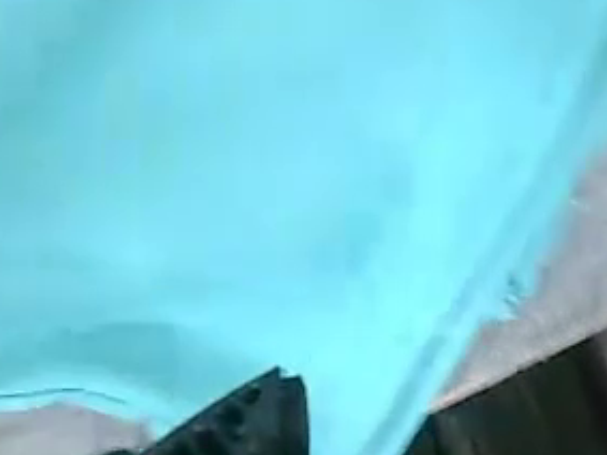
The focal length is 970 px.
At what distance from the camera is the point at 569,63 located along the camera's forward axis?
21.7cm

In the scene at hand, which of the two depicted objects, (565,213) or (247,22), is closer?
(247,22)

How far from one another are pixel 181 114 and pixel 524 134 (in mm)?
77

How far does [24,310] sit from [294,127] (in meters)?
0.073

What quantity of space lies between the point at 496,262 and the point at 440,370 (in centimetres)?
2.9

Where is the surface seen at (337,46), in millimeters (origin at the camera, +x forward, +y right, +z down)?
(214, 7, -39)

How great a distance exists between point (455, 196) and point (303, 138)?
0.037 meters

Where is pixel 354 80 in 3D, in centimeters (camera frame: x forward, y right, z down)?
(21.6, 1.1, -3.2)

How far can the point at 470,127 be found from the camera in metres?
0.221

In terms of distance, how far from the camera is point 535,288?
23.9cm

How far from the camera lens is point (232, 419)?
0.122 m

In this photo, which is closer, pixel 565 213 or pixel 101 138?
pixel 101 138

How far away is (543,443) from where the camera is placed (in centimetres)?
103.0

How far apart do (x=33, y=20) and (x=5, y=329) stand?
0.068 m

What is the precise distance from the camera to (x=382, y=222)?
22.5cm

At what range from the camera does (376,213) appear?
0.737 ft

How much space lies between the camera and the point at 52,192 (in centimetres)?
21.4

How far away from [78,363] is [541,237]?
112mm

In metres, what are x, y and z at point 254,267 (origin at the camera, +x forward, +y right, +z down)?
(0.225, -0.011, 0.009)

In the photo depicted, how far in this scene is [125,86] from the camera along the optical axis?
0.689 feet
